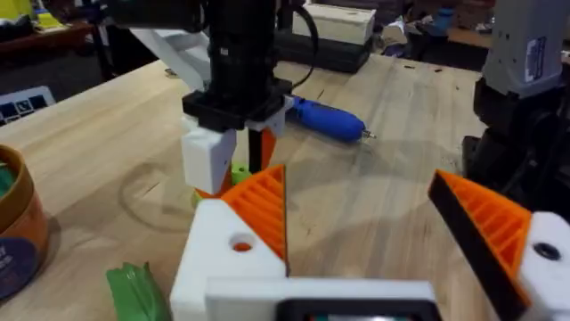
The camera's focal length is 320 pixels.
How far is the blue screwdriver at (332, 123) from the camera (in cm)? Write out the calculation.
Actual size ~ 4.5 cm
Edges: (328, 135), (337, 109)
Apparent size = sqrt((337 - 328)**2 + (135 - 109)**2) = 28 px
Distance = focal length * actual size / apparent size = 320 * 4.5 / 28 = 51.4 cm
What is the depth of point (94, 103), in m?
0.61
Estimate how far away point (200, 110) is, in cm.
28.1
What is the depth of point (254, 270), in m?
0.12
